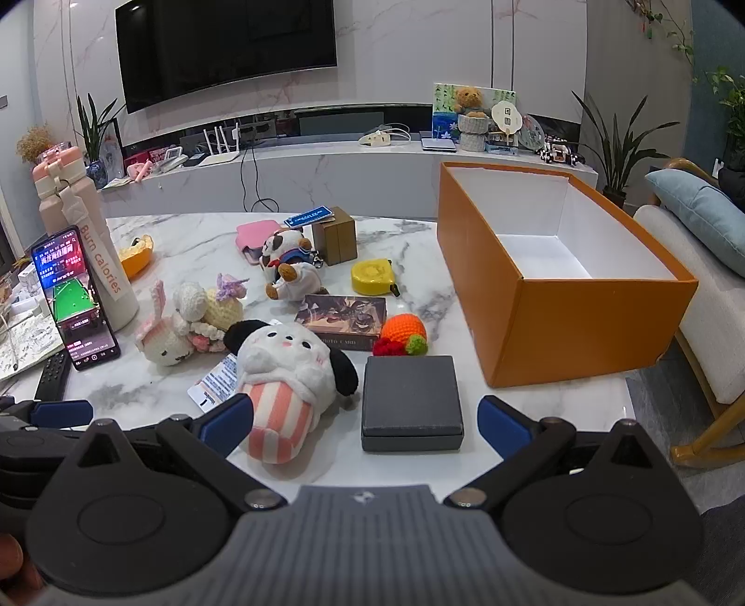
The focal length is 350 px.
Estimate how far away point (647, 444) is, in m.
0.06
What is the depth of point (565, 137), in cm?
139.9
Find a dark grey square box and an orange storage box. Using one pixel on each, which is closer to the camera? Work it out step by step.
Dark grey square box: pixel (409, 396), depth: about 23.9 cm
Orange storage box: pixel (565, 289), depth: about 21.5 cm
Compare the depths: 21.5 < 23.9
Closer: orange storage box
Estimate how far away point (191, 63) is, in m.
1.21
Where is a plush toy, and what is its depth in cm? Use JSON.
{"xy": [156, 337], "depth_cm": 27.8}
